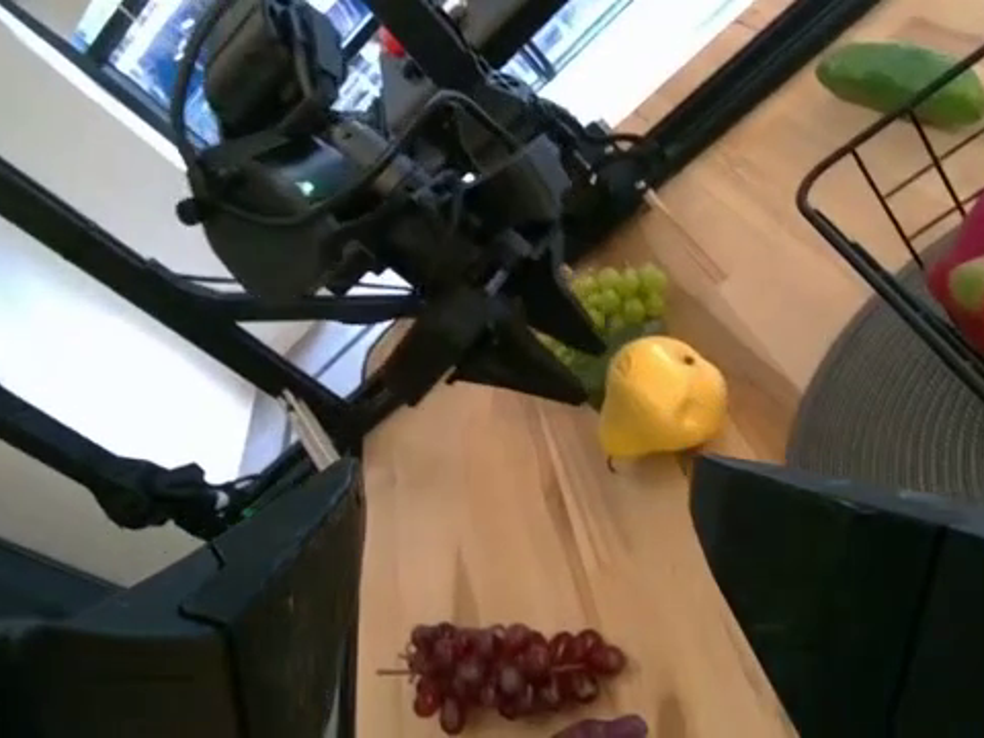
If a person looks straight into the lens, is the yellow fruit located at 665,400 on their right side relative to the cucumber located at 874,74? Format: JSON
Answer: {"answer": "yes"}
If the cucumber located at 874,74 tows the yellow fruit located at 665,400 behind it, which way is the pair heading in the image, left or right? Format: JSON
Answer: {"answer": "right"}
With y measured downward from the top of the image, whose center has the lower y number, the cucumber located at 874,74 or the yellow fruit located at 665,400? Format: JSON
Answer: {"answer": "the cucumber"}
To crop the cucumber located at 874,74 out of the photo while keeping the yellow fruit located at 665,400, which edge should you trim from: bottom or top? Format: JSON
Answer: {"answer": "top"}
